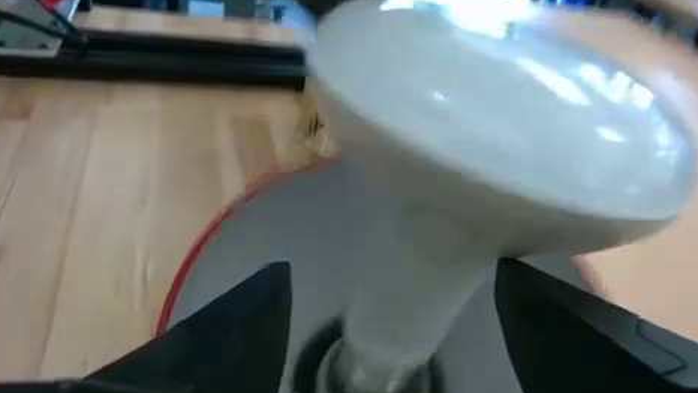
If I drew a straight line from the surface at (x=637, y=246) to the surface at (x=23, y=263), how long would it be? About 17.5 in.
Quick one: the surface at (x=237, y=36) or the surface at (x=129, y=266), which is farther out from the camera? The surface at (x=237, y=36).
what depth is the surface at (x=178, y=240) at About 12.7 in.
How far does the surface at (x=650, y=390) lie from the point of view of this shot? About 2.4 in.
